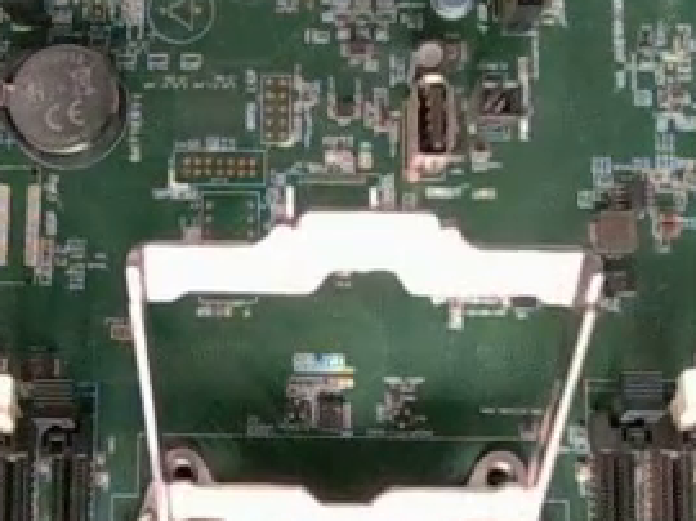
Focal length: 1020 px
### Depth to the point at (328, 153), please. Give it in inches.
Maybe 7.4 inches.

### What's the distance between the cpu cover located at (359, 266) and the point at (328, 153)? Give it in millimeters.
Around 59 millimeters, point to point.

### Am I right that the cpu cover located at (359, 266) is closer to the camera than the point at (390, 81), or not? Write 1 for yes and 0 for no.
1

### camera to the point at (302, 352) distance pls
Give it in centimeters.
Approximately 18.1 centimeters.

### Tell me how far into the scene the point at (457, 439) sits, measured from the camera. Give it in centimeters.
The depth is 18.0 centimeters.

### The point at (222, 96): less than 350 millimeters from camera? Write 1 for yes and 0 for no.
1

